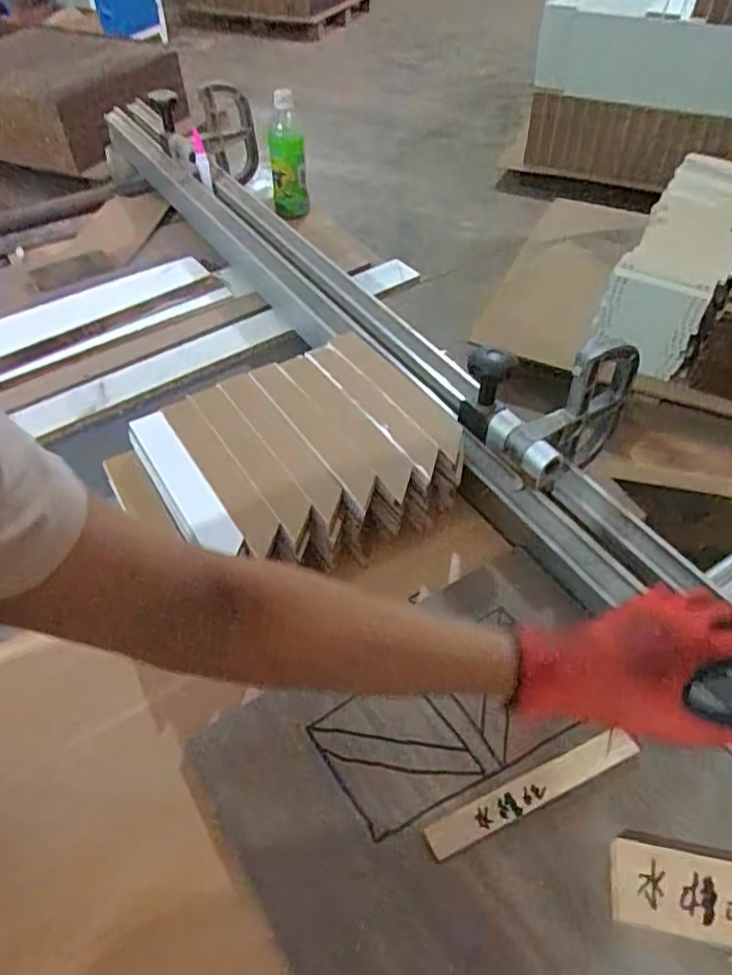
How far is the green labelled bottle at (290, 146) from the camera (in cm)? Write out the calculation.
Edges: (280, 88), (292, 221)
Actual span ≈ 24.8 cm
Span in the image = √((292 − 280)² + (221 − 88)²) = 134 px
Focal length ≈ 650 px
Distance = focal length × actual span / span in the image = 650 × 24.8 / 134 = 120.3 cm
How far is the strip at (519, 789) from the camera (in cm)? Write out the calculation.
Edges: (428, 847), (630, 739)
Actual span ≈ 17.3 cm
Span in the image = √((630 − 428)² + (847 − 739)²) = 229 px
Distance = focal length × actual span / span in the image = 650 × 17.3 / 229 = 49.1 cm
